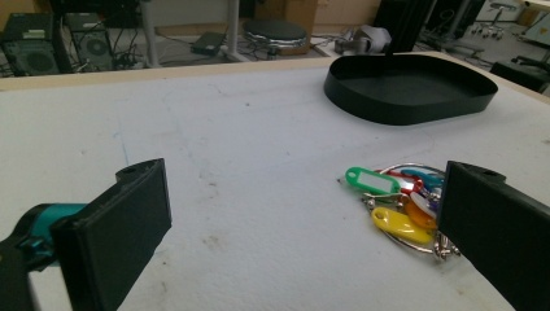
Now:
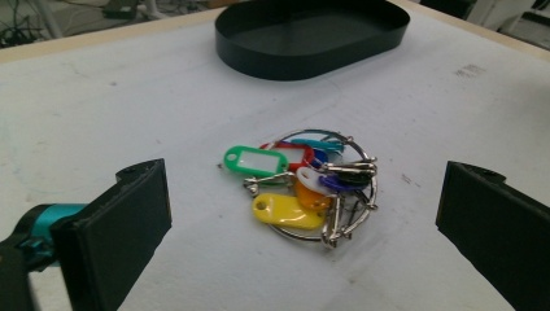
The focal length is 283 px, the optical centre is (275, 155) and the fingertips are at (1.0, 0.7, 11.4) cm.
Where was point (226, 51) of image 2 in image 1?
[335, 92]
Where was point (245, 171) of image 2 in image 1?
[363, 187]
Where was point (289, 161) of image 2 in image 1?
[401, 186]
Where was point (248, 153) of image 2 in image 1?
[365, 174]
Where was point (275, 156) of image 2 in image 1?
[388, 180]
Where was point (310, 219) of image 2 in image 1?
[421, 235]
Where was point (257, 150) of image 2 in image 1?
[373, 173]
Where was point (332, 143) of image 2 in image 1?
[437, 179]
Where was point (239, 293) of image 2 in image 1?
[366, 278]
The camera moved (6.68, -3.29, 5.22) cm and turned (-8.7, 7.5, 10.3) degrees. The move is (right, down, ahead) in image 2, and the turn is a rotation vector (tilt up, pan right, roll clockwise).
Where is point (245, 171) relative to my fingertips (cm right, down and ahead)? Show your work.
Same point in image 1: (363, 187)
Lens distortion: small
With the camera's turn undone = (363, 187) rotated by (8.7, -7.5, -10.3) degrees = (324, 131)
Disparity in x = 324 - 245 = 79 px
Pixels from centre = 324 - 275 = 49 px
Depth = (focal length * move right - pixels from centre * move ahead) / disparity = (283 * 6.68 - 49 * 5.22) / 79 = (1890.44 - 255.78) / 79 = 1634.66 / 79 = 20.7 cm
Right of the camera = (x - centre x) * depth / focal length = (245 - 275) * 20.7 / 283 = -2.2 cm
Down from the camera = (y - centre y) * depth / focal length = (171 - 155) * 20.7 / 283 = 1.2 cm
From the fingertips = (right, down, depth) - fingertips = (-2.2, 1.2, 20.7) - (1.0, 0.7, 11.4) = (-3.2, 0.5, 9.3) cm
Would the fingertips close on that exact spot? no
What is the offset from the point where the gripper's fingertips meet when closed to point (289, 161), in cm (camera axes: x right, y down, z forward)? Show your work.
Same point in image 1: (401, 186)
Lens distortion: small
With the camera's turn undone = (401, 186) rotated by (8.7, -7.5, -10.3) degrees = (359, 124)
Disparity in x = 359 - 289 = 70 px
Pixels from centre = 359 - 275 = 84 px
Depth = (focal length * move right - pixels from centre * move ahead) / disparity = (283 * 6.68 - 84 * 5.22) / 70 = (1890.44 - 438.48) / 70 = 1451.96 / 70 = 20.7 cm
Right of the camera = (x - centre x) * depth / focal length = (289 - 275) * 20.7 / 283 = 1.0 cm
Down from the camera = (y - centre y) * depth / focal length = (161 - 155) * 20.7 / 283 = 0.4 cm
From the fingertips = (right, down, depth) - fingertips = (1.0, 0.4, 20.7) - (1.0, 0.7, 11.4) = (0.0, -0.3, 9.3) cm
Would the fingertips close on that exact spot? no
